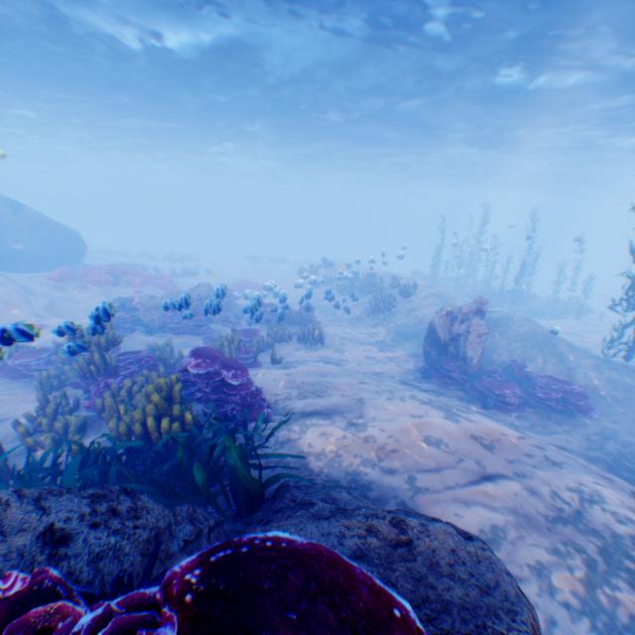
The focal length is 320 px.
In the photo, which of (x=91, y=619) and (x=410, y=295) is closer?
(x=91, y=619)

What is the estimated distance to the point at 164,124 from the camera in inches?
1083

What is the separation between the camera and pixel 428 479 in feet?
14.6

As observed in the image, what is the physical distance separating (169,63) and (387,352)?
1860cm

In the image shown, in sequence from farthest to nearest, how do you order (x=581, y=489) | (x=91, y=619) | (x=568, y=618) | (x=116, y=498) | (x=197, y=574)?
1. (x=581, y=489)
2. (x=568, y=618)
3. (x=116, y=498)
4. (x=91, y=619)
5. (x=197, y=574)

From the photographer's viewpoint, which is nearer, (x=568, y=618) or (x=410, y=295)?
(x=568, y=618)

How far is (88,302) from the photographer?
1656 centimetres

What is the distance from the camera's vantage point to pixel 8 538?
1.84 metres

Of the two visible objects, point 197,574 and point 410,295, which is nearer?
point 197,574

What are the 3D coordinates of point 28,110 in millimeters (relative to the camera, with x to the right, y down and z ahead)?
(-23955, -17134, 26297)

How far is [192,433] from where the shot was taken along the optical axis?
478cm

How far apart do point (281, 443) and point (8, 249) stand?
2515cm

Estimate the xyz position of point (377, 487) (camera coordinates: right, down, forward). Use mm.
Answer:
(821, 2328, 4344)

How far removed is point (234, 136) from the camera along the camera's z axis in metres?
29.7

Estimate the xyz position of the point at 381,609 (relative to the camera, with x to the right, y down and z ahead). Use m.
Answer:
(0.20, 0.93, 1.01)

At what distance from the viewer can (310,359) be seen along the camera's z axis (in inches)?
466

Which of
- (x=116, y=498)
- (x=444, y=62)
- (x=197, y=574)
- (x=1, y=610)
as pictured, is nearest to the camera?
(x=197, y=574)

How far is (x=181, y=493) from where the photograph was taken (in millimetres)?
4012

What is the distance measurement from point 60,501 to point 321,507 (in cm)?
217

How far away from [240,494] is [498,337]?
11763 millimetres

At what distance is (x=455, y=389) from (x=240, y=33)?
55.2 ft

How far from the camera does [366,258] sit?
62.2m

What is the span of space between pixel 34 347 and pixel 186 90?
703 inches
